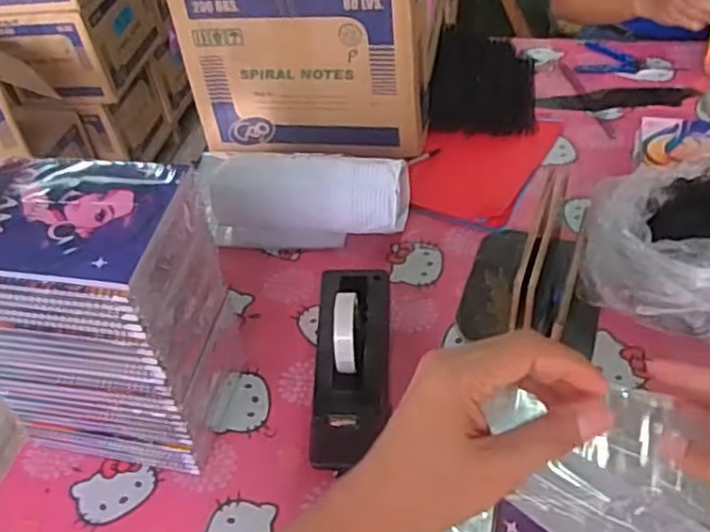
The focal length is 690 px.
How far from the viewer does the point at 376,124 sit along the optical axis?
3.395 ft

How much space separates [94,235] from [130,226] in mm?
30

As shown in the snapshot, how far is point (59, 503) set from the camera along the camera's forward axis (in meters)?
0.71

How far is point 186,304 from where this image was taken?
2.091 feet

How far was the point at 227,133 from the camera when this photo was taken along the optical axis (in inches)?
43.36

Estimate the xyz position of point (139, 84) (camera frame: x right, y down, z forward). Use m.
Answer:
(-0.811, -0.685, 2.572)

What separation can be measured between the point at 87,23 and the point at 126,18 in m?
0.26

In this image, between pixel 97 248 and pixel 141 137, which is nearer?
pixel 97 248

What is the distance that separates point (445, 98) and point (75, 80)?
5.115 feet

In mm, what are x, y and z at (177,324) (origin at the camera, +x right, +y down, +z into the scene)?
(-161, 53, 622)

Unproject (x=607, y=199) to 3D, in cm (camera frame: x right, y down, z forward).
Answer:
(29.7, -7.8, 82.8)

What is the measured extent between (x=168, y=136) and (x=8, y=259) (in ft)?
7.62

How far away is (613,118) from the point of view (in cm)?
110.3

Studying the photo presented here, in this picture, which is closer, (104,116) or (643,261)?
(643,261)

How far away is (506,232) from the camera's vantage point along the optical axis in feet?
3.07

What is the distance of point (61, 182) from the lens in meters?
0.61

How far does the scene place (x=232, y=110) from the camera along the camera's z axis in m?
1.09

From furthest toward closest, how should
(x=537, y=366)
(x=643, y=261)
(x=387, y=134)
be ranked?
(x=387, y=134)
(x=643, y=261)
(x=537, y=366)

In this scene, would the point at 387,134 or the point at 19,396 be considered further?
the point at 387,134

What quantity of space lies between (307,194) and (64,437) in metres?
0.42

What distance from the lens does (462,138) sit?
3.586ft

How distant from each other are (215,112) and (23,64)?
1656mm

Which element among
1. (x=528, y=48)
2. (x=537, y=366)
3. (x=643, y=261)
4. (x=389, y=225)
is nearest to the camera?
(x=537, y=366)
